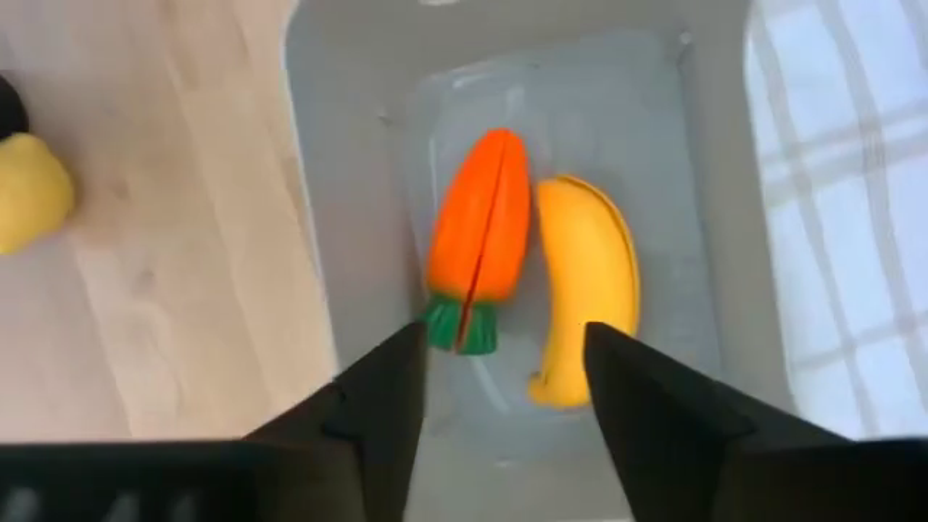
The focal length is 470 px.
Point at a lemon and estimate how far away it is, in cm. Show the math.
Position in the image: (29, 189)
Edges: (37, 138), (37, 238)
Apparent size = 238 − 138 = 100 px
Real size ≈ 5.1 cm
Depth = focal length × real size / apparent size = 470 × 5.1 / 100 = 24.0 cm
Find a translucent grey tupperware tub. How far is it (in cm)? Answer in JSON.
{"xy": [326, 189], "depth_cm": 16.0}
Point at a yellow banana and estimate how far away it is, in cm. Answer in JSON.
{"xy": [589, 283], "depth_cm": 17.5}
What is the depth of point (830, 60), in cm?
16.0
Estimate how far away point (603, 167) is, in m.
0.196
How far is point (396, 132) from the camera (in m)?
0.210
